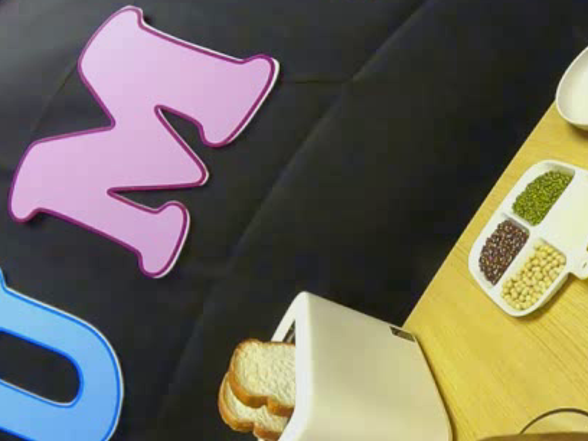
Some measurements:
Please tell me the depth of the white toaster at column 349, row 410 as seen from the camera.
34.0 cm
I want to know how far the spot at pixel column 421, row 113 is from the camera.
63.8 cm
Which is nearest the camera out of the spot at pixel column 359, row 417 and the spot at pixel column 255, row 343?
the spot at pixel column 359, row 417
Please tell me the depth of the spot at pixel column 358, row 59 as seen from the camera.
63.0 cm
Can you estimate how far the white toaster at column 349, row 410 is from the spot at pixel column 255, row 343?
13.1 cm
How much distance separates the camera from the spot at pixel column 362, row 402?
34.8 cm
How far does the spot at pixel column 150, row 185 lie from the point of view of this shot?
64.2 cm
